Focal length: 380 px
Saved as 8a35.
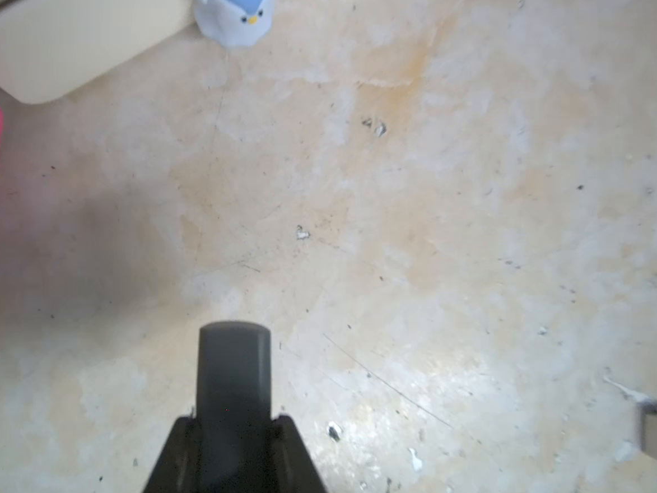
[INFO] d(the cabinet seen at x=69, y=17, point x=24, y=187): 68 mm.
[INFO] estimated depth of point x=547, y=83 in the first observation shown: 196 mm.
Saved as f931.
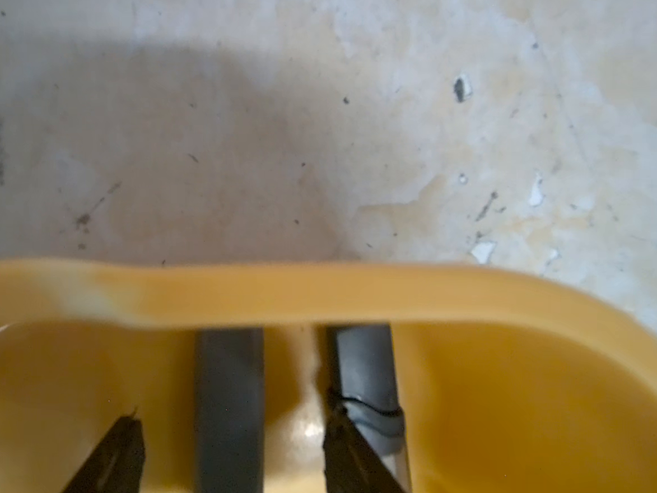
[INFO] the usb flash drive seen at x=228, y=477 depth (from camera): 99 mm.
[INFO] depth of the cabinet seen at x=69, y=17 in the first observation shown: 91 mm.
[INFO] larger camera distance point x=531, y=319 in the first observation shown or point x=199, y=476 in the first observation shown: Point x=531, y=319 in the first observation shown.
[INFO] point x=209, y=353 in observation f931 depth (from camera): 95 mm.
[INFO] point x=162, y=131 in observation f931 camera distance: 92 mm.
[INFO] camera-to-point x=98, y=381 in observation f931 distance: 92 mm.
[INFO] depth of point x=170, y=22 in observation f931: 90 mm.
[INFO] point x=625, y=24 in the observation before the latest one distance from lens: 208 mm.
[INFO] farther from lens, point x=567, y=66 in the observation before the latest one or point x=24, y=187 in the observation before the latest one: Point x=567, y=66 in the observation before the latest one.
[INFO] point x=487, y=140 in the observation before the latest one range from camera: 187 mm.
